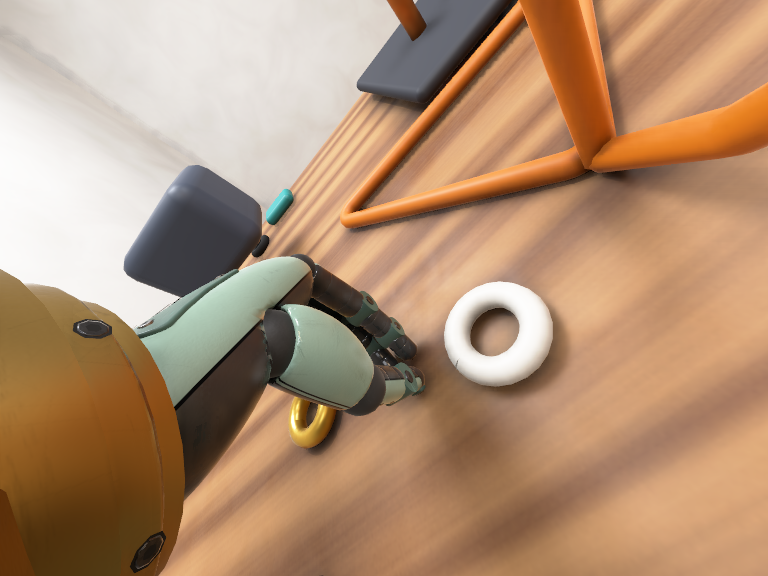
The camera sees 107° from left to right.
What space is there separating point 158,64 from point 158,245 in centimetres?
336.8

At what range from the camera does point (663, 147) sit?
9.3 centimetres

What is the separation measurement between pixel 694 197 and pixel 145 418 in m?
0.168

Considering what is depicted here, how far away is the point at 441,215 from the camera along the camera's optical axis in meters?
0.196

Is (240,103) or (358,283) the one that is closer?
(358,283)

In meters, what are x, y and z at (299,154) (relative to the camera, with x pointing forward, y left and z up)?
(3.207, 0.950, 1.501)

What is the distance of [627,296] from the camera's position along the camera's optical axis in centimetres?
10.5

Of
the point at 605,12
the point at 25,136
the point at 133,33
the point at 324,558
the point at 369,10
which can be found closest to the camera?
the point at 324,558

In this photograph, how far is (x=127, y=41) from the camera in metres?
2.326

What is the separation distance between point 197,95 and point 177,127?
1.185 feet

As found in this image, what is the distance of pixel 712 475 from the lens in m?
0.075

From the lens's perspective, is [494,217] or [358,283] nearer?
[494,217]

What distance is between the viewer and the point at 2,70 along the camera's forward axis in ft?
5.876

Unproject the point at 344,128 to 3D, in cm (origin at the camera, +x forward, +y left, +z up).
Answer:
(44.4, 6.1, 24.8)

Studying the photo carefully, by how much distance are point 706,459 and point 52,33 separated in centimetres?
391.0

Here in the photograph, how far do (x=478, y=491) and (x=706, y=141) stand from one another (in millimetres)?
134

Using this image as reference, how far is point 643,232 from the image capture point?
0.362 feet

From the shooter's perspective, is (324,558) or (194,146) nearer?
(324,558)

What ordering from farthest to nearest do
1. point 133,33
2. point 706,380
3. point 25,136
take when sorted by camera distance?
point 133,33 → point 25,136 → point 706,380

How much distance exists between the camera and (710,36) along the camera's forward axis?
0.413ft

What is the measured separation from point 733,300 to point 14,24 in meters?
3.984

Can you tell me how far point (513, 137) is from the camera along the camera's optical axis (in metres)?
0.182

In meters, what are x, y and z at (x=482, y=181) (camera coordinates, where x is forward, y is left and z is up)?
(0.167, -0.058, 0.062)
